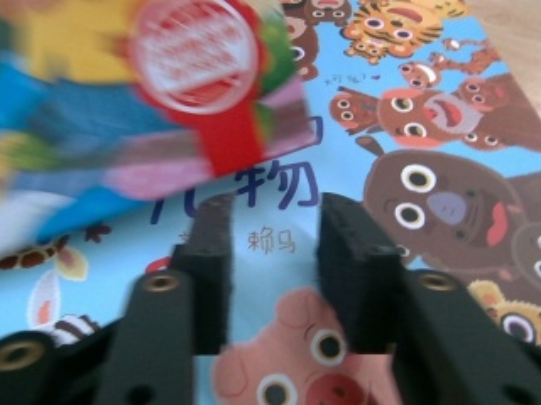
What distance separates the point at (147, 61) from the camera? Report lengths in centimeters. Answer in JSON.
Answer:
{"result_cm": 10.0}
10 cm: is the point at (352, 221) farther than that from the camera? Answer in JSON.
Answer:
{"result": false}
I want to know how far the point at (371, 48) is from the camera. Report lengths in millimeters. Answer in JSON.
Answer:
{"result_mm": 171}
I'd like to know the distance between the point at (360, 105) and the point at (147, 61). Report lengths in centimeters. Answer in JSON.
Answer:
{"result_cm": 8.6}
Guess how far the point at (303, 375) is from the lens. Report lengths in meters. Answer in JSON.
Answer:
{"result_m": 0.095}
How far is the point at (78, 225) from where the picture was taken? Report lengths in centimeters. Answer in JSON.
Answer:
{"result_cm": 11.0}
